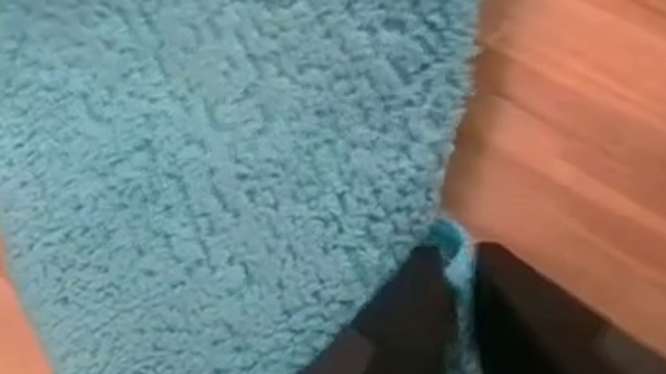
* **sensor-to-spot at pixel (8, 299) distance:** 16.8 cm
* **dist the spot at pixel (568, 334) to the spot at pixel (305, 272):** 5.6 cm
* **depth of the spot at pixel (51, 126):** 14.6 cm
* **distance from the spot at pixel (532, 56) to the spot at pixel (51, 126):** 10.7 cm
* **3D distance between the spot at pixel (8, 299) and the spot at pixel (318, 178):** 10.1 cm
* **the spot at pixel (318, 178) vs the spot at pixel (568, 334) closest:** the spot at pixel (568, 334)
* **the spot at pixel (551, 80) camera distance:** 9.2 cm
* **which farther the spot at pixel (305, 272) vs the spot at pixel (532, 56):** the spot at pixel (305, 272)
